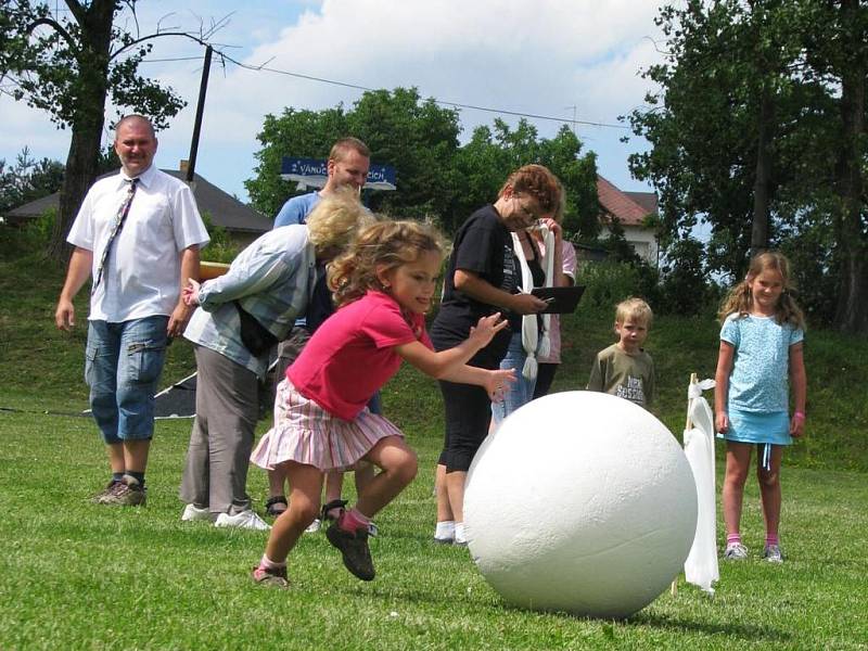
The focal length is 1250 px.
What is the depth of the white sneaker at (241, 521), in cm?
746.1
